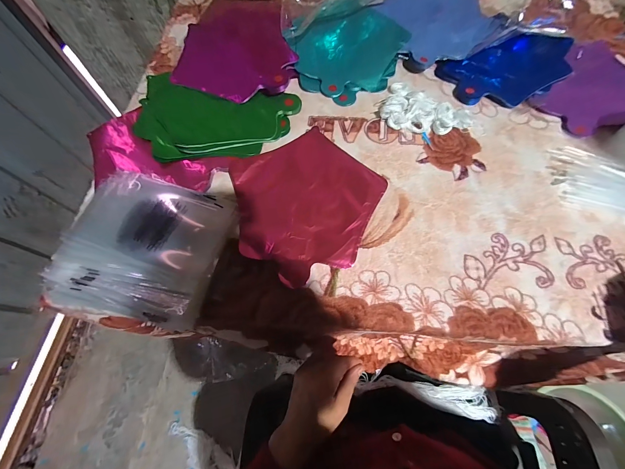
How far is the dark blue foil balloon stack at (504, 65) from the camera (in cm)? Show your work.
Endpoints: (447, 82), (570, 37)
Physical size ≈ 25.5 cm
Apparent size = √((570 − 447)² + (82 − 37)²) = 131 px
Focal length ≈ 270 px
Distance from the camera = focal length × physical size ÷ apparent size = 270 × 25.5 ÷ 131 = 52.6 cm
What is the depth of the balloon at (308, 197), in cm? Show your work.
Endpoints: (305, 132), (305, 284)
Physical size ≈ 23.2 cm
Apparent size = 284 − 132 = 152 px
Distance from the camera = focal length × physical size ÷ apparent size = 270 × 23.2 ÷ 152 = 41.2 cm
